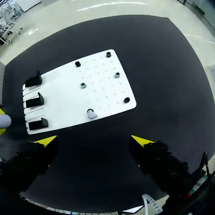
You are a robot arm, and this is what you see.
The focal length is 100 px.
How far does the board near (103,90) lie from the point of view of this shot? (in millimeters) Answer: 215 mm
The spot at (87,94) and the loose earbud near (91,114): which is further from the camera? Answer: the spot at (87,94)
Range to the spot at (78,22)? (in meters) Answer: 0.252 m
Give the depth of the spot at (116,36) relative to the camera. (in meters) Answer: 0.237 m
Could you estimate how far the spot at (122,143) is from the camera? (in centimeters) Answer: 20.1 cm
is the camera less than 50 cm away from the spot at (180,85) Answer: yes
